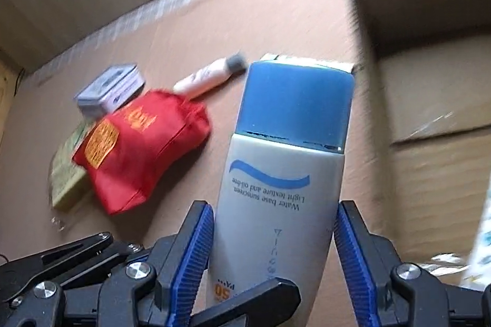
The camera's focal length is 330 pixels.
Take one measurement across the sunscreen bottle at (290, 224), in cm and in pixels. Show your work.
Physical size ≈ 4.4 cm
Opposite edges: (215, 209), (332, 233)
Size in the image = √((332 - 215)² + (233 - 209)²) = 119 px
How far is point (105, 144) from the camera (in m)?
0.251
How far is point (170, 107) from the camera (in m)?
0.267
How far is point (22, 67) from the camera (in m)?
0.614
